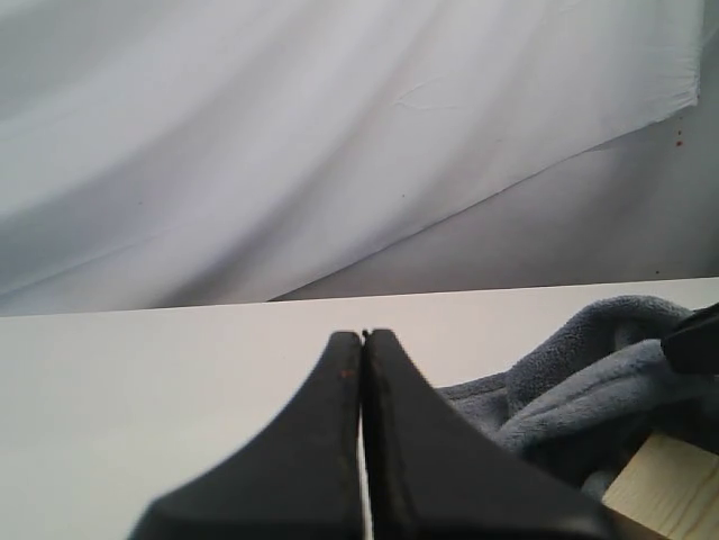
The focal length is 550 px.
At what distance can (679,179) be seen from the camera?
0.751 meters

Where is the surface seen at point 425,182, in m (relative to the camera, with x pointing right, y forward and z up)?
(0.086, 0.704, 0.079)

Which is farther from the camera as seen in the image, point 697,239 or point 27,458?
point 697,239

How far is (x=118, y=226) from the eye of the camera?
2.164ft

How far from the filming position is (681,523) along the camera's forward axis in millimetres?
202

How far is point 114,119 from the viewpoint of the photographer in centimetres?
60.6

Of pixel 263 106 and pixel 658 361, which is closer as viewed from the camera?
pixel 658 361

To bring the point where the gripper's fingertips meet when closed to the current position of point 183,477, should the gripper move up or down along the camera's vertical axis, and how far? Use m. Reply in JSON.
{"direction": "down", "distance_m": 0.110}

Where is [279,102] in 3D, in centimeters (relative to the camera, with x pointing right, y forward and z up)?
(-8.9, 63.3, 16.2)

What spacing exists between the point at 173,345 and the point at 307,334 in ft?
0.373

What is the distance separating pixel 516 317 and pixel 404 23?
34.9cm

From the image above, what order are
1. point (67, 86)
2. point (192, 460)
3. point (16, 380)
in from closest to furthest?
point (192, 460)
point (16, 380)
point (67, 86)

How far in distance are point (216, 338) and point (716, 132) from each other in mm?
672

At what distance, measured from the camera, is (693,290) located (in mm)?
532

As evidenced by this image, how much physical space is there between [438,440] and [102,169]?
2.090 ft

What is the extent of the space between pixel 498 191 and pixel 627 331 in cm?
48.7

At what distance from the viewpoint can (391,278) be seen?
30.24 inches

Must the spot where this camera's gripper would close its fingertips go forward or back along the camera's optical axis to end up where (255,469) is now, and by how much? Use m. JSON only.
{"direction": "back", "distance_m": 0.054}

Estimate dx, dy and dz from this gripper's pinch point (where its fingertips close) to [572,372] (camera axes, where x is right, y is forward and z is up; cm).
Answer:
(10.6, 15.9, -3.2)

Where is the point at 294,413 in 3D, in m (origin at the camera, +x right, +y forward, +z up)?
(-0.009, 0.082, -0.025)

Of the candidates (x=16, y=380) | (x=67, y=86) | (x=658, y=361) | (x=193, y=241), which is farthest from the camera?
(x=193, y=241)

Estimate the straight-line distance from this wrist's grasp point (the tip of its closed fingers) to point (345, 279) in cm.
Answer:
63.7

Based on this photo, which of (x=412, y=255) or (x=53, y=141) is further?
(x=412, y=255)

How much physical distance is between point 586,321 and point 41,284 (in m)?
0.631

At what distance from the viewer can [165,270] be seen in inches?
27.27

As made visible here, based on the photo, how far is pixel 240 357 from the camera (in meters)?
0.454

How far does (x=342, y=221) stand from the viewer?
71.1cm
